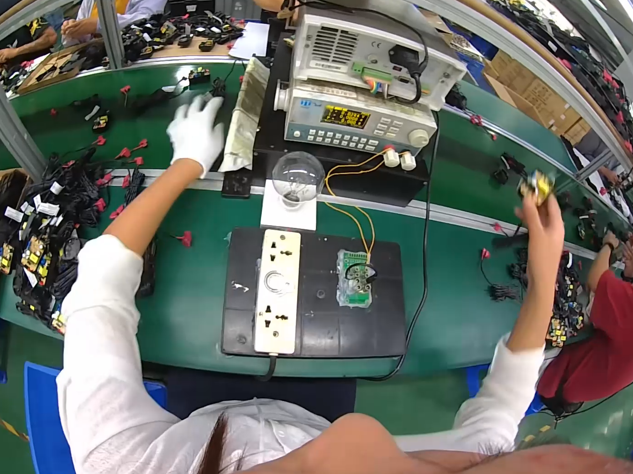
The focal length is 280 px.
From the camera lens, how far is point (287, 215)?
1.443 feet

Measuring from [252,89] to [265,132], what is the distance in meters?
0.225

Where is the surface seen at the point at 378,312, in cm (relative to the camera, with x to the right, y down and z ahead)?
(9.7, 11.5, 41.5)

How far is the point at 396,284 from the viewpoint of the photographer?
442 mm

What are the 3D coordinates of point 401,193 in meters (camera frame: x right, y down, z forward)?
(0.166, -0.086, 0.529)

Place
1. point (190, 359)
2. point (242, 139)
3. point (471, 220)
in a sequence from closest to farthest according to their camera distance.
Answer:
point (190, 359), point (242, 139), point (471, 220)

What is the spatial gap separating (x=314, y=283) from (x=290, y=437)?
22.1 centimetres

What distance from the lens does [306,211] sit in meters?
0.454

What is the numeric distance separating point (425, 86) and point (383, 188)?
0.736ft

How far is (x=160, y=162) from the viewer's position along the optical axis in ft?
1.545

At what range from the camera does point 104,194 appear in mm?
410

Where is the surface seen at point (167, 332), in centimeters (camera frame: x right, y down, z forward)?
(-24.9, 15.6, 40.0)

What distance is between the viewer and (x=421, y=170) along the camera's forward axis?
0.471 meters

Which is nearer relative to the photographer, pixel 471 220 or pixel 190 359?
pixel 190 359

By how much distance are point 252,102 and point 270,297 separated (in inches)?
16.32

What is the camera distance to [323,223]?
0.451 m

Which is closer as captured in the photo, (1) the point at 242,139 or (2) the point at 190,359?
(2) the point at 190,359

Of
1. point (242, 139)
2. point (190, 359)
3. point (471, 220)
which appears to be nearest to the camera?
point (190, 359)

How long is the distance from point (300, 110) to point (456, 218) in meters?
0.410

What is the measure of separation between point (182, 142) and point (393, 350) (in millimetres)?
477

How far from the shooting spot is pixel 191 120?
41.4 centimetres

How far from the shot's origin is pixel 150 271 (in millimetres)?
391
